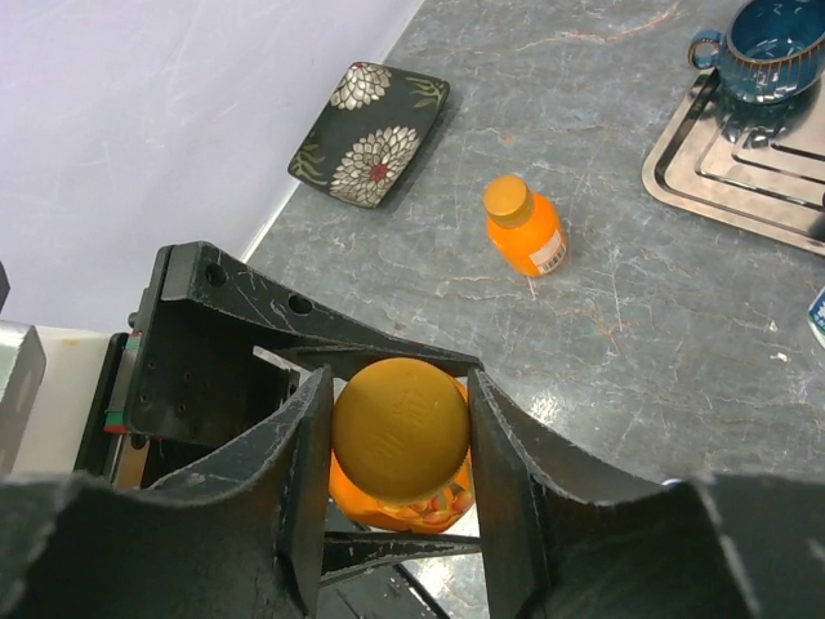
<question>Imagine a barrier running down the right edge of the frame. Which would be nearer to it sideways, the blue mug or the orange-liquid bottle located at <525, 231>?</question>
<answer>The blue mug.</answer>
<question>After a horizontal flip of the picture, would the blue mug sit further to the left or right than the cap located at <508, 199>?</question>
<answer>Left.</answer>
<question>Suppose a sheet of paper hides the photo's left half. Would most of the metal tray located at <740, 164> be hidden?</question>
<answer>No.</answer>
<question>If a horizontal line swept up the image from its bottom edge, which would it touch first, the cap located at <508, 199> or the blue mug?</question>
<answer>The cap.</answer>
